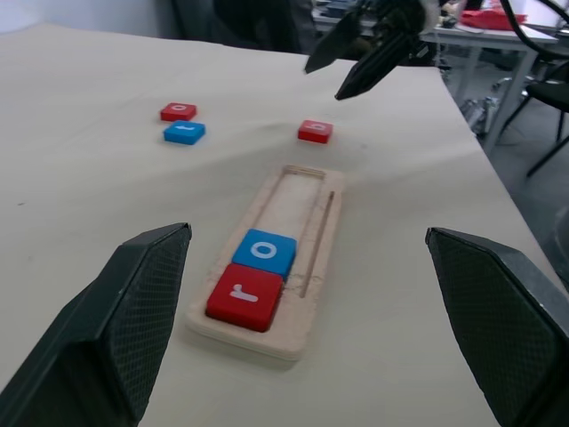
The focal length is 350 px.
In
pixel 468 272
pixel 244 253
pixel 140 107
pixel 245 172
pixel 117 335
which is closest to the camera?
pixel 117 335

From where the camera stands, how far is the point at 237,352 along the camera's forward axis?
15.4cm

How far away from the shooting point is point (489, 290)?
73 millimetres

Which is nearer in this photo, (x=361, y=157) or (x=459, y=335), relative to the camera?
(x=459, y=335)

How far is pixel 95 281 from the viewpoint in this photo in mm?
65

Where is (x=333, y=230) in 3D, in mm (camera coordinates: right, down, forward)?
(31, 9, 218)

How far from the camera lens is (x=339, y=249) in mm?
215

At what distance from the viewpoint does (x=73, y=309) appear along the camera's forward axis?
60mm

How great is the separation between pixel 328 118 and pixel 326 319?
0.267 meters

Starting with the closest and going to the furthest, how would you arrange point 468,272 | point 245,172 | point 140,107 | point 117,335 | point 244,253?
point 117,335 → point 468,272 → point 244,253 → point 245,172 → point 140,107

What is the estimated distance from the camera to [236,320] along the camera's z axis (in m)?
0.155

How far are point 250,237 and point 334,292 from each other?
2.17 inches

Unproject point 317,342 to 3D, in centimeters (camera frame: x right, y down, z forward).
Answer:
(1.6, 5.8, 16.1)

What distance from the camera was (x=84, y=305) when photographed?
0.061m

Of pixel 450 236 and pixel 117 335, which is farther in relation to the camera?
pixel 450 236

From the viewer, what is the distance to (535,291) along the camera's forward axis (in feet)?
0.208

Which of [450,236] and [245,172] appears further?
[245,172]

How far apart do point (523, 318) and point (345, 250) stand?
5.96 inches

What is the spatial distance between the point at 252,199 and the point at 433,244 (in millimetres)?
168

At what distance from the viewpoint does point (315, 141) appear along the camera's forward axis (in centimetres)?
34.0

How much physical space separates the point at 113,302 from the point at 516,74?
186.7 cm

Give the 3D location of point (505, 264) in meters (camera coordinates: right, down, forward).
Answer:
(0.045, 0.010, 0.070)

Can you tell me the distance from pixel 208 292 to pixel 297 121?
25.6cm
